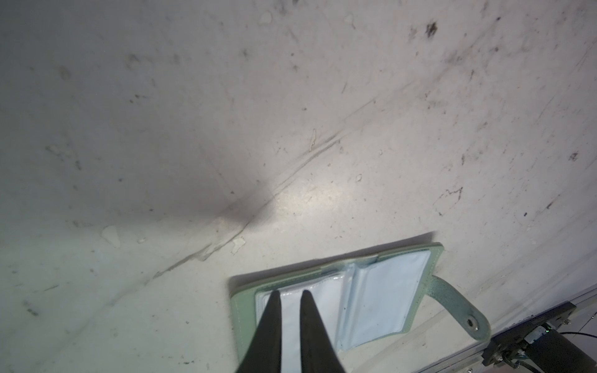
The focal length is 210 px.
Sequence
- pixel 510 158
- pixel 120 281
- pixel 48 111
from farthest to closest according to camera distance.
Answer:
1. pixel 510 158
2. pixel 120 281
3. pixel 48 111

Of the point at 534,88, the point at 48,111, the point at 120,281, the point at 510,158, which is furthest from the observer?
the point at 510,158

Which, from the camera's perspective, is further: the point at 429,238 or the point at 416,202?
the point at 429,238

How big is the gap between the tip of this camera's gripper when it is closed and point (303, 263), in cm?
4.1

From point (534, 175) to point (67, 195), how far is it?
11.97 inches

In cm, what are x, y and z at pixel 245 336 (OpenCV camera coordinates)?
(-3.4, 9.8, 14.4)

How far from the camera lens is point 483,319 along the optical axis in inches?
5.94

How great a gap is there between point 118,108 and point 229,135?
39 millimetres

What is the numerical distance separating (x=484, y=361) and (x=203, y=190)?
540mm

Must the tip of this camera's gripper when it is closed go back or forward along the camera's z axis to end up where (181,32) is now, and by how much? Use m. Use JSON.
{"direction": "back", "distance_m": 0.022}

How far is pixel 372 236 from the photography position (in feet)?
0.475

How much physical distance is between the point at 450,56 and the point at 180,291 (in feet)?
0.609

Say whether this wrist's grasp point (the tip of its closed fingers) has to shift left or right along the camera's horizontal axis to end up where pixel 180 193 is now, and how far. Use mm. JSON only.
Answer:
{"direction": "left", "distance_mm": 52}

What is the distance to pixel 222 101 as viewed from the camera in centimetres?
8.5

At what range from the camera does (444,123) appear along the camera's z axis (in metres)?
0.123

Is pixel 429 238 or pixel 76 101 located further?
pixel 429 238

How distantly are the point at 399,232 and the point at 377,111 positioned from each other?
88 mm

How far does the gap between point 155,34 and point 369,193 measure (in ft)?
0.397

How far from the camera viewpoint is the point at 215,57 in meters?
0.079

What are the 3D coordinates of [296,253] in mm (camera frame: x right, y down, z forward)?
(1, 41, 130)

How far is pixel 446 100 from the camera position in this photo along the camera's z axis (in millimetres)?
116

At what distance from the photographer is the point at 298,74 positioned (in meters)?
0.089

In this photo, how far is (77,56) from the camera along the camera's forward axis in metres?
0.068

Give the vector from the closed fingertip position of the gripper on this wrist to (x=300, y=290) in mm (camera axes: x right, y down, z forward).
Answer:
(4, 15, 42)

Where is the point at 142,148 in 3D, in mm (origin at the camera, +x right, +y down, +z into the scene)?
(-61, -13, 84)

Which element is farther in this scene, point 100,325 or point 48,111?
point 100,325

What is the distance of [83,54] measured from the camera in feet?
0.224
